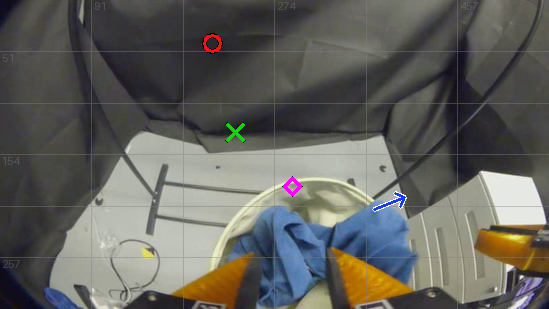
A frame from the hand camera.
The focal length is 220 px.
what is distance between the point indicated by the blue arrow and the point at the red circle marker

Straight line: 1180 mm.

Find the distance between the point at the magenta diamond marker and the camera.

Roughly 459 mm from the viewpoint.

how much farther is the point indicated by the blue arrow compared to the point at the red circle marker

Roughly 367 mm farther from the camera.

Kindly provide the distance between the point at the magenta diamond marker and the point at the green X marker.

552 mm or so.

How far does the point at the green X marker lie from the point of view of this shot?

Somewhere near 936 mm.

